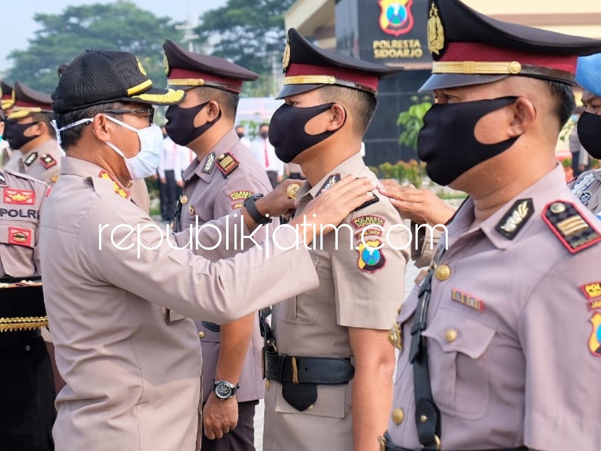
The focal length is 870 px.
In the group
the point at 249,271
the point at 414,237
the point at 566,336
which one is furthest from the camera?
the point at 414,237

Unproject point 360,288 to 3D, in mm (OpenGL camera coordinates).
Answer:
(207, -215, -3001)

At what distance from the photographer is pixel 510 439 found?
1.99 m

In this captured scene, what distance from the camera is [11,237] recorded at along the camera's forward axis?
4.70 meters

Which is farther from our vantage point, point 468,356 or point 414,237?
point 414,237

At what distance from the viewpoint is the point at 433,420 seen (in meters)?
2.09

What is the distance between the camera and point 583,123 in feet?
11.3

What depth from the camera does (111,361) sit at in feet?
9.19

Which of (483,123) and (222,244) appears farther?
(222,244)

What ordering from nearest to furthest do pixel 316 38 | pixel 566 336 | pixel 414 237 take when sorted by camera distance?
1. pixel 566 336
2. pixel 414 237
3. pixel 316 38

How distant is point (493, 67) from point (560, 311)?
645 mm

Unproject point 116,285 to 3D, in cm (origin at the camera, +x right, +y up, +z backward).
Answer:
(-59, -19, -277)

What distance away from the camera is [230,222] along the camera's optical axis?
3.62m

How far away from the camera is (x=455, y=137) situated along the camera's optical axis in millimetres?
2228

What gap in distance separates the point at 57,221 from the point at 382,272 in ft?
3.63

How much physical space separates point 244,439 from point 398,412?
1.99 metres

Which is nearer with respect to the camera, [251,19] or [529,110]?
[529,110]

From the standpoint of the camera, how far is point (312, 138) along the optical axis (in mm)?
3312

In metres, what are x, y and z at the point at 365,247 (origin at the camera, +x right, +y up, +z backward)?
(0.22, -0.07, -2.99)

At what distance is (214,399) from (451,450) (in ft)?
5.68

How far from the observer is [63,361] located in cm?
286

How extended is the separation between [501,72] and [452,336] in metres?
0.66

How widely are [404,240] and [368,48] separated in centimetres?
2261
